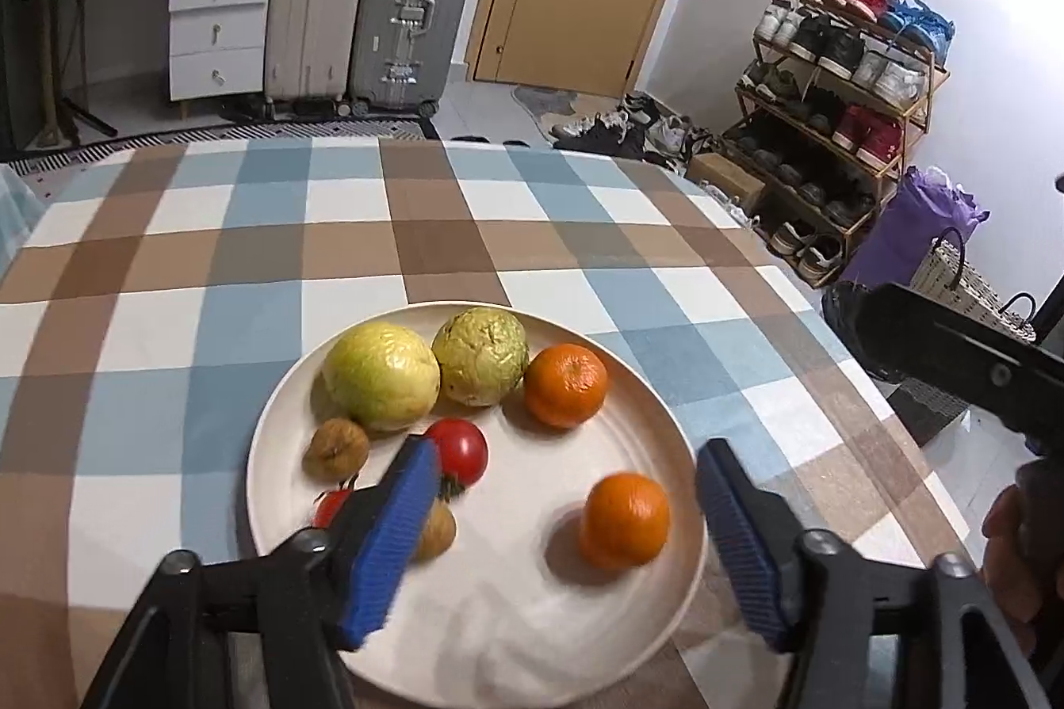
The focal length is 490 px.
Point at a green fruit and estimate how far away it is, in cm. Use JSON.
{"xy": [481, 357], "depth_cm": 24.7}
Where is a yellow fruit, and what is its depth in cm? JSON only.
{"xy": [380, 377], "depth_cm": 21.7}
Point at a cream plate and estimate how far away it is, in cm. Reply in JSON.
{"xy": [499, 621], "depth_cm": 18.9}
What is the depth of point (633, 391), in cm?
29.4
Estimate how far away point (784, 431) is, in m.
0.346
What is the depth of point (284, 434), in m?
0.211
